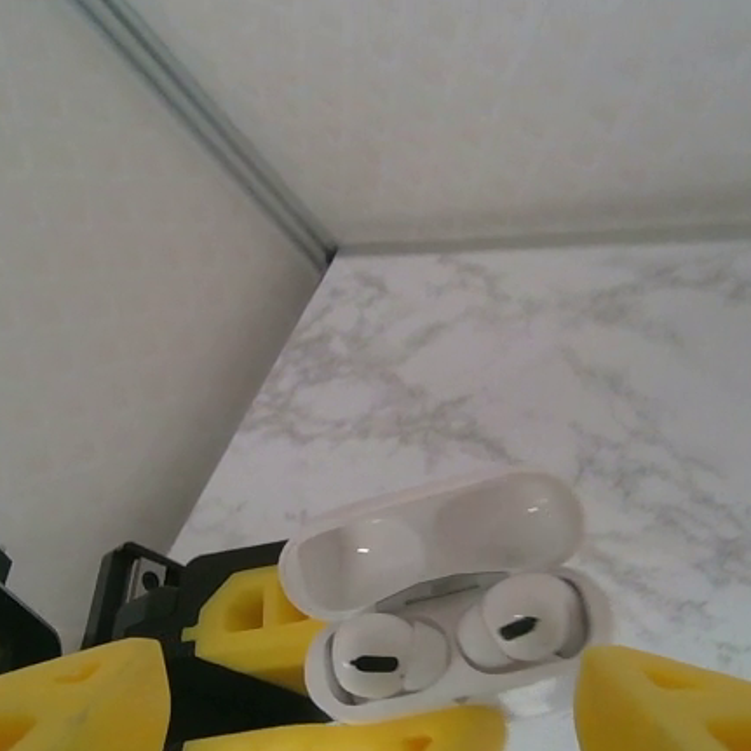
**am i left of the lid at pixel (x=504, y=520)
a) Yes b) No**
a

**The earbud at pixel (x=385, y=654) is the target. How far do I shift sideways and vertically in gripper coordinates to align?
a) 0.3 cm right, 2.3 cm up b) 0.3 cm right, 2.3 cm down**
b

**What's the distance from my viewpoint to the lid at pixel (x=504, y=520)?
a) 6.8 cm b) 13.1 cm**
b

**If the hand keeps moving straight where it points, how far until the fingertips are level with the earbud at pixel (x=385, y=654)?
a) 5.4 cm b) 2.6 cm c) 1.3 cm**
b

